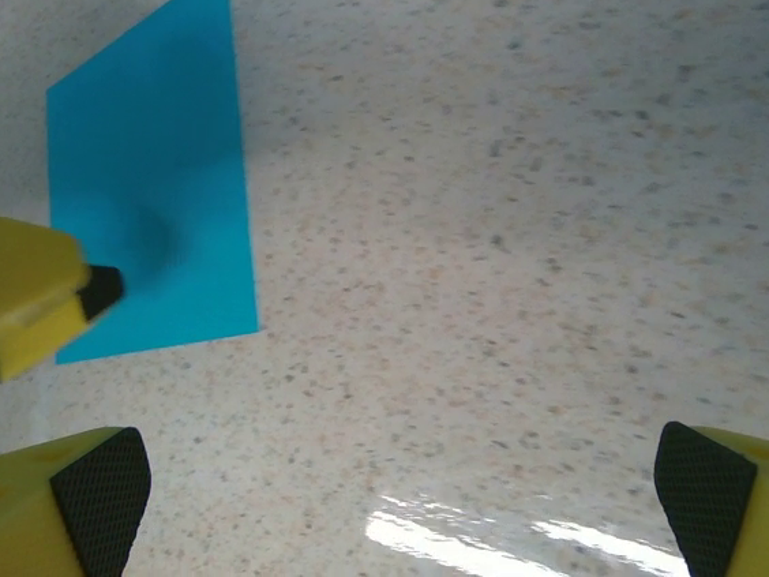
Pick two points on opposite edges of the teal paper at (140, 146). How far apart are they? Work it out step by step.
True size ≈ 18.7 cm
Endpoints: (130, 30), (158, 347)
Apparent size = √((158 − 130)² + (347 − 30)²) = 318 px
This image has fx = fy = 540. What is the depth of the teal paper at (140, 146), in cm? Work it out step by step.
Depth = focal length × true size ÷ apparent size = 540 × 18.7 ÷ 318 = 31.8 cm
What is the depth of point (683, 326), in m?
0.152
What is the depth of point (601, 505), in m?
0.161
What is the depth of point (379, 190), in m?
0.211
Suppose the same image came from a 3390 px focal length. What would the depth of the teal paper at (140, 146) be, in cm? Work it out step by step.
Depth = focal length × true size ÷ apparent size = 3390 × 18.7 ÷ 318 = 199.3 cm
